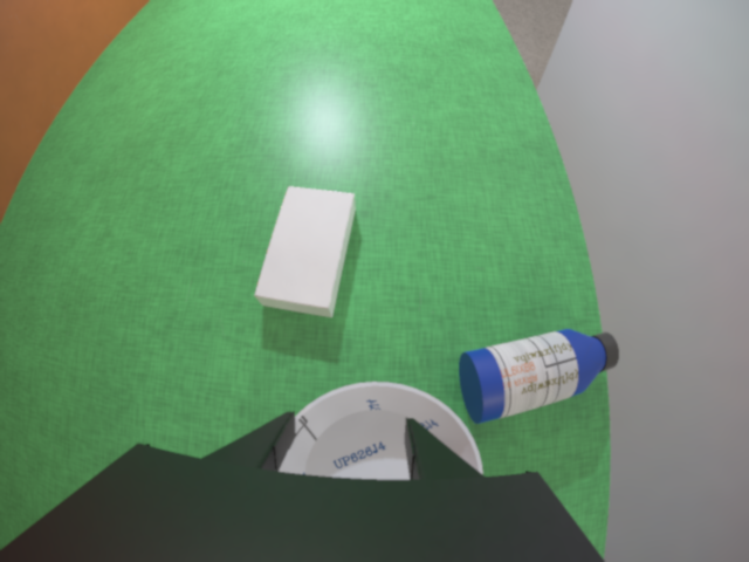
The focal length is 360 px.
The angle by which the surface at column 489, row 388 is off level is 7°.
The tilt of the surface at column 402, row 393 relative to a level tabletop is 64°.
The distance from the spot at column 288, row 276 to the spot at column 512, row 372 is 16.9 centimetres.
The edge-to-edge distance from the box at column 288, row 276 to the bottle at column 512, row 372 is 9.8 centimetres.
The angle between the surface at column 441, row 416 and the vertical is 26°.
